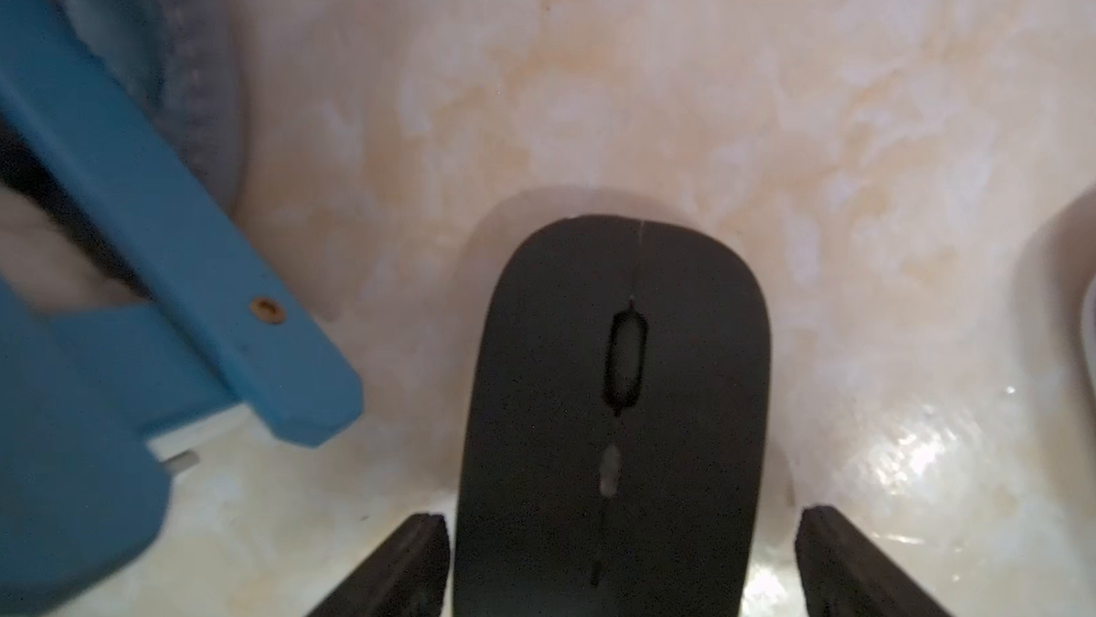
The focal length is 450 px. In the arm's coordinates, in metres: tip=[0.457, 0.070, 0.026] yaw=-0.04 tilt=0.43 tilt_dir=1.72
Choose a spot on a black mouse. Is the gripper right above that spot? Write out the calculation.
Black mouse: at (619, 403)
Going straight down, the gripper lands at: (617, 547)
Offset right in the picture ≈ 0.001 m
Offset up in the picture ≈ 0.031 m
Picture right, in the arm's axes = (cos(yaw), sin(yaw)) = (cos(-0.04), sin(-0.04)) = (0.999, -0.040)
Picture up, in the arm's axes = (-sin(yaw), cos(yaw)) = (0.040, 0.999)
Move = offset right * picture right + offset up * picture up = 0.001 * (0.999, -0.040) + 0.031 * (0.040, 0.999) = (0.002, 0.031) m
Target = tip + move = (0.457, 0.070) + (0.002, 0.031) = (0.459, 0.101) m
Length of the move = sqrt(0.002^2 + 0.031^2) = 0.031 m
Lined up (within 0.02 m)? 0.031 >= 0.02, so no
